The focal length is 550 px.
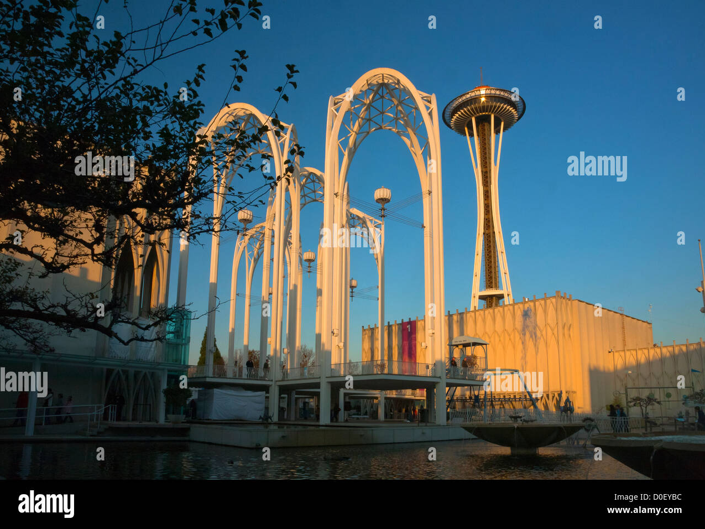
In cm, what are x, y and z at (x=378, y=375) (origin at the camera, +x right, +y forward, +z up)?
(117, 2488, -502)

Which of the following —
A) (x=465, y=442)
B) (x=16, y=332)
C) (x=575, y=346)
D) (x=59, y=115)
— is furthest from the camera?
(x=575, y=346)

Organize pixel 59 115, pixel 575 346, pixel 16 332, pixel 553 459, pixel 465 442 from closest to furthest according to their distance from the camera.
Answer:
pixel 59 115 → pixel 16 332 → pixel 553 459 → pixel 465 442 → pixel 575 346

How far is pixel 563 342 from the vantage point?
145ft

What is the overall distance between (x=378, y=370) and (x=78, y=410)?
13.0m

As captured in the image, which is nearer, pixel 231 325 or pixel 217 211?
pixel 217 211

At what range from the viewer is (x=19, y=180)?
26.6ft

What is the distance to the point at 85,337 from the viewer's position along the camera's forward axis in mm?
23605

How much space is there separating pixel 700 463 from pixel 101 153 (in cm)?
896

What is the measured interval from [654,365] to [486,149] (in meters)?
38.0

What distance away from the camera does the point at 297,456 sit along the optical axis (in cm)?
1462

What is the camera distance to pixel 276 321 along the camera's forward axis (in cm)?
3810

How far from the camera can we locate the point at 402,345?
5943 centimetres

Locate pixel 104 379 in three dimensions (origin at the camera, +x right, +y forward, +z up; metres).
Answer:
(-11.00, 24.40, -5.11)

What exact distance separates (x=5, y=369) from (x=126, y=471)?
12.8 m

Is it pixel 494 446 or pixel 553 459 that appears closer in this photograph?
pixel 553 459

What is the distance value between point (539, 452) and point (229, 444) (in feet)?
31.8

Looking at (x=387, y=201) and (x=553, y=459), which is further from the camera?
(x=387, y=201)

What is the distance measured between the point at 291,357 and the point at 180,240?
1235 cm

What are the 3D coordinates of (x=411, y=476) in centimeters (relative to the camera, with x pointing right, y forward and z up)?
(116, 1083, -416)

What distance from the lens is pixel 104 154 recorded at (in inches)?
346

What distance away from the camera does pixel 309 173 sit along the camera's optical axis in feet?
137
